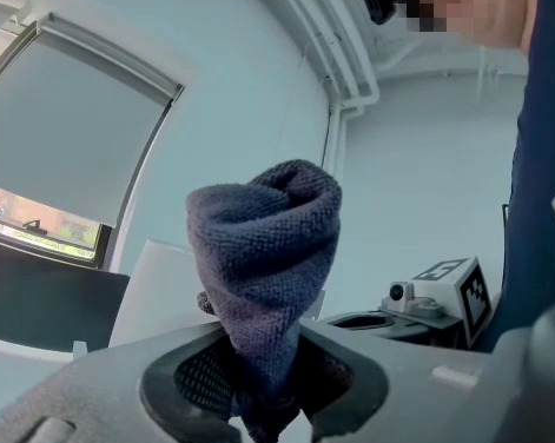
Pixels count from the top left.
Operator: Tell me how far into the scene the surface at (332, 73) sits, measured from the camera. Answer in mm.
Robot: 1289 millimeters.
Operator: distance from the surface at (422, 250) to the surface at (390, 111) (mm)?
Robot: 1321 millimeters.
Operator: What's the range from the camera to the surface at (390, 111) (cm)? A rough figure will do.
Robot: 143 centimeters.
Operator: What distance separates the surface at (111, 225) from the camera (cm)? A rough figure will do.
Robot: 48 centimeters.
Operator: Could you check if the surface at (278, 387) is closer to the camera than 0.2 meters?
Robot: Yes.
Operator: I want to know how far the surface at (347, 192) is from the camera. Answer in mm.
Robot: 1414 millimeters.
